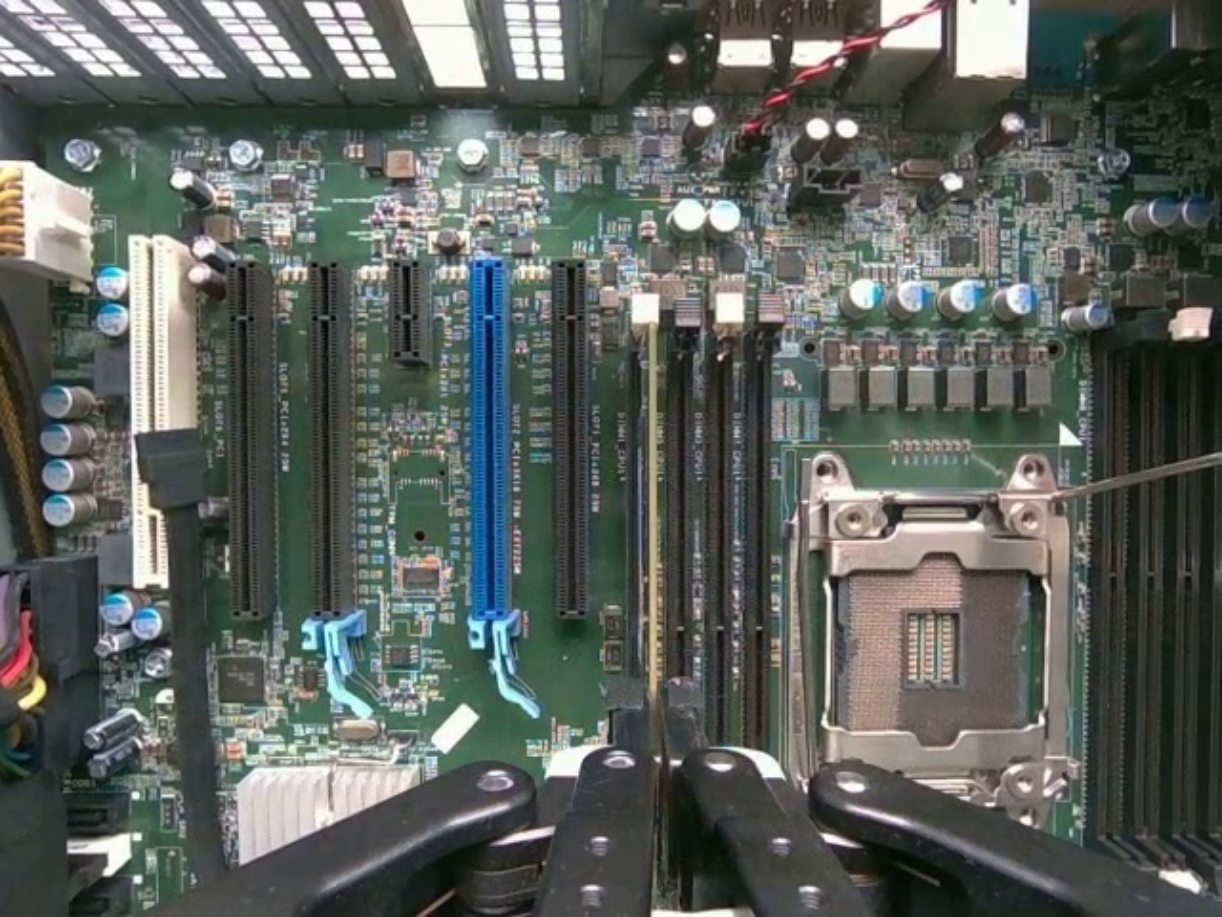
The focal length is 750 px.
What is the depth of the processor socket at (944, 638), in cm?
20.8
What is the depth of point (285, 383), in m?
0.20
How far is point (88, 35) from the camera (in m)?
0.16
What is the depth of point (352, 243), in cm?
19.6
